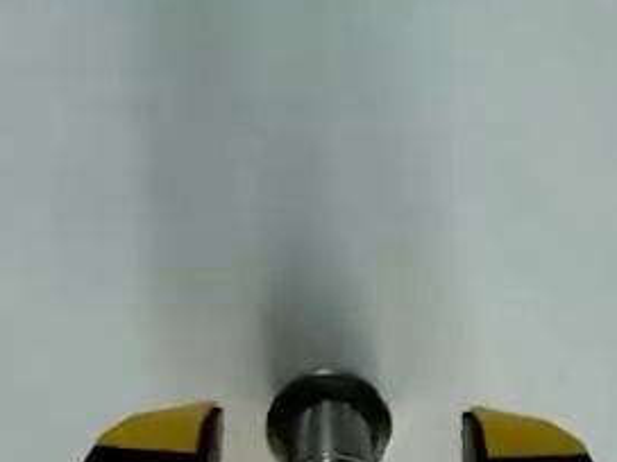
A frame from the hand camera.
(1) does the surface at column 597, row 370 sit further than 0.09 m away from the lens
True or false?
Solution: True.
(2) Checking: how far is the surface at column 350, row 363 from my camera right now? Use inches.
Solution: Roughly 5.8 in.
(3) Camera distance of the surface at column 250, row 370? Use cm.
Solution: Looks like 14.7 cm.
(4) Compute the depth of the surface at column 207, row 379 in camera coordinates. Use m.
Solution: That's 0.147 m.
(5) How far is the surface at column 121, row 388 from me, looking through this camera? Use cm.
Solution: I'd say 14.7 cm.
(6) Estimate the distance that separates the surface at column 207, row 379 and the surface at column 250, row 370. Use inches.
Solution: Somewhere around 0.6 in.
